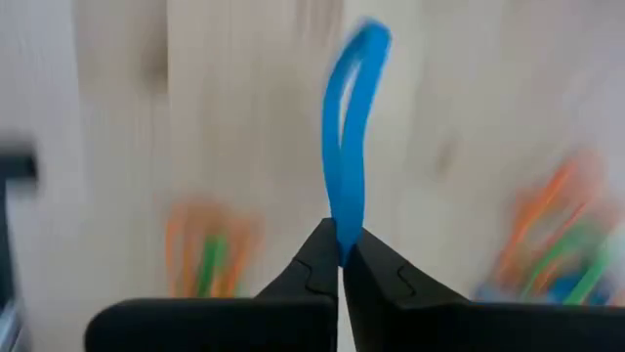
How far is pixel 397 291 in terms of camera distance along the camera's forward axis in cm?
6.1

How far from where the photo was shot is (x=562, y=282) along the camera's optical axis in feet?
0.704

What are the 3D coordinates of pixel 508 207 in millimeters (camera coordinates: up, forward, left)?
(-20, 206, -127)

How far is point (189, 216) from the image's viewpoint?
0.189 m

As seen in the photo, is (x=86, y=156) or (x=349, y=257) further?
(x=86, y=156)

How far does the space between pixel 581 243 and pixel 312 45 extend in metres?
0.225

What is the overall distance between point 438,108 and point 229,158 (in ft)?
0.418

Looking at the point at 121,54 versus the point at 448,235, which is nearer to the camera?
the point at 121,54

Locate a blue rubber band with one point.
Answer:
[350, 137]

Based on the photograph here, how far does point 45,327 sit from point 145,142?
0.137m

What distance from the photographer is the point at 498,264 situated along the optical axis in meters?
0.215

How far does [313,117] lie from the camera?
18.3 centimetres

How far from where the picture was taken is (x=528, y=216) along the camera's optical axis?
0.208 meters

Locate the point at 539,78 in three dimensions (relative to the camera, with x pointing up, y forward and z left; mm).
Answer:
(59, 189, -136)

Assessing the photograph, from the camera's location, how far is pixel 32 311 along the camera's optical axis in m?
0.194

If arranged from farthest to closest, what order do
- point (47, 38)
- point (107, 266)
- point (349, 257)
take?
point (107, 266) > point (47, 38) > point (349, 257)

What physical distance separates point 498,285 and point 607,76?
14.8cm

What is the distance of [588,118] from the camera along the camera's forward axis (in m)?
0.197
